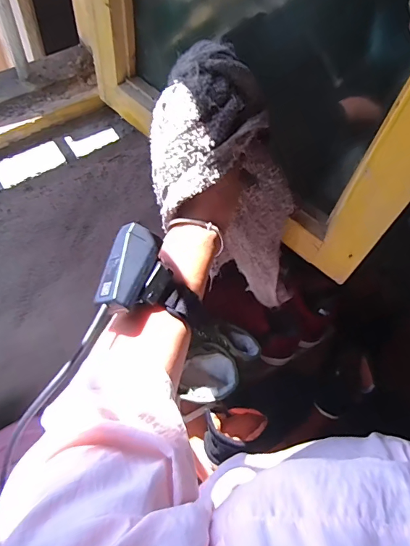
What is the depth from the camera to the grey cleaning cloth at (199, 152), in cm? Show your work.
Edges: (192, 45), (271, 308)
True size across the line of sight ≈ 27.7 cm
Apparent size = √((271 - 192)² + (308 - 45)²) = 275 px
Focal length ≈ 410 px
Depth = focal length × true size / apparent size = 410 × 27.7 / 275 = 41.3 cm
